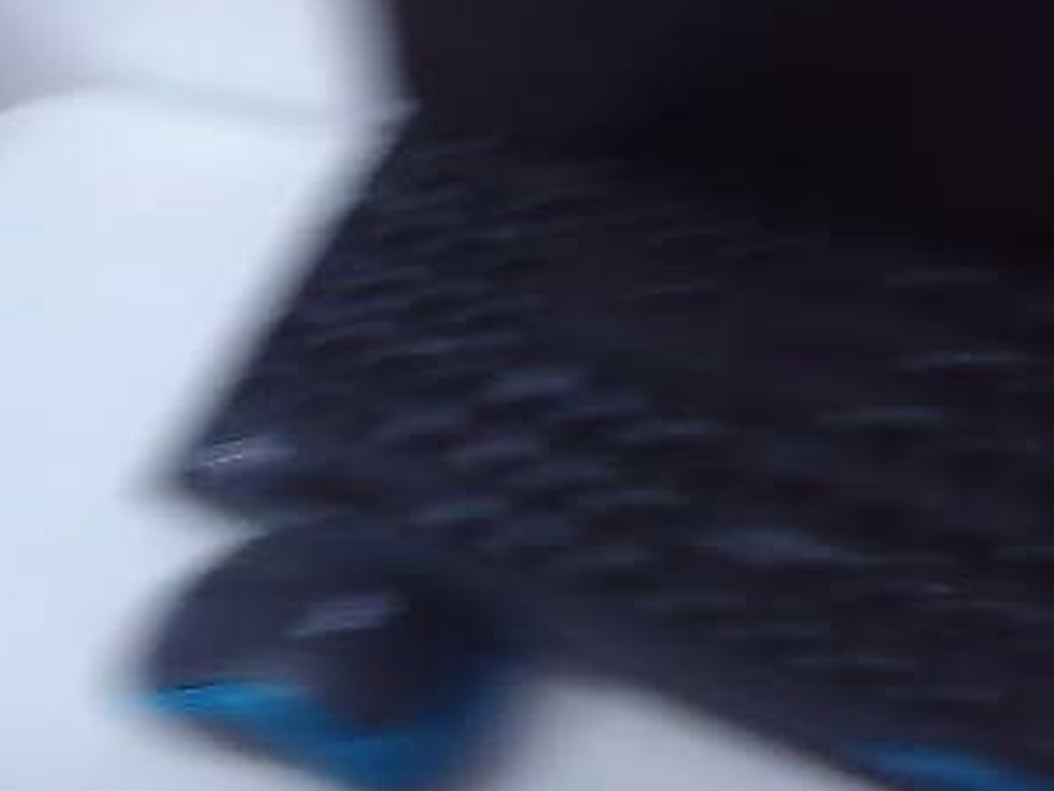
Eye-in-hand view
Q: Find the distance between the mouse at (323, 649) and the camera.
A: 36.5 cm
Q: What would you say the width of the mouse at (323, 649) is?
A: 8.2 cm
